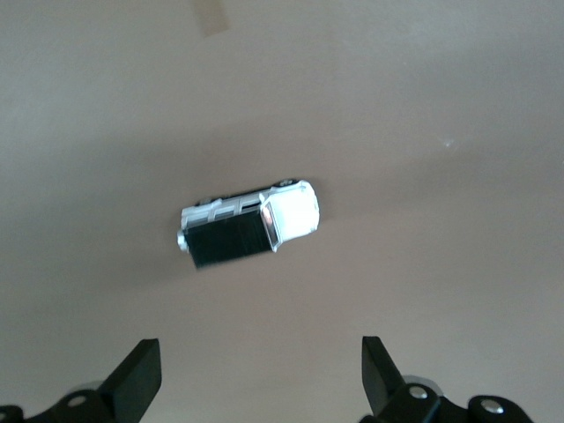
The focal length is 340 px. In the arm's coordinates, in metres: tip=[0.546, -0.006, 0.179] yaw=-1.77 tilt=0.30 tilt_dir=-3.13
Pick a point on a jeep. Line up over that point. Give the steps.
Jeep: at (252, 225)
Where the gripper would land: (261, 225)
Error right in the picture ≈ -0.007 m
Error up in the picture ≈ 0.001 m
Picture right, in the arm's axes = (cos(yaw), sin(yaw)) = (cos(-1.77), sin(-1.77)) = (-0.198, -0.980)
Picture up, in the arm's axes = (-sin(yaw), cos(yaw)) = (0.980, -0.198)
Move = error right × picture right + error up × picture up = -0.007 × (-0.198, -0.980) + 0.001 × (0.980, -0.198) = (0.002, 0.007) m
Goal = tip + move = (0.546, -0.006) + (0.002, 0.007) = (0.548, 0.001) m
Length of the move = √(0.002² + 0.007²) = 0.007 m
Already lined up (within 0.02 m)? 0.007 < 0.02, so yes
